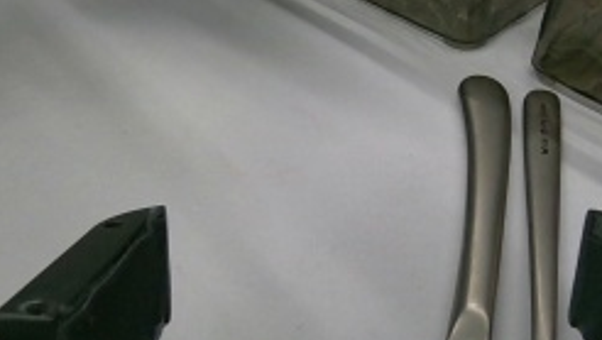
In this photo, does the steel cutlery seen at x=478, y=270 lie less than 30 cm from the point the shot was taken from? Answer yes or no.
Yes

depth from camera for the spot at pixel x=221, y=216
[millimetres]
Maybe 179 mm.

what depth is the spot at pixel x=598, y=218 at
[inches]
I'd estimate 3.4 in.

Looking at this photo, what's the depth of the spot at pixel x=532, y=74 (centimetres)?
Close to 21.3 cm.

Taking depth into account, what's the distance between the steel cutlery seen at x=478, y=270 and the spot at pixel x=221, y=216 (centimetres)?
Just about 8.4 cm.

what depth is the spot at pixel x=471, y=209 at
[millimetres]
The spot at pixel x=471, y=209 sits about 166 mm away.

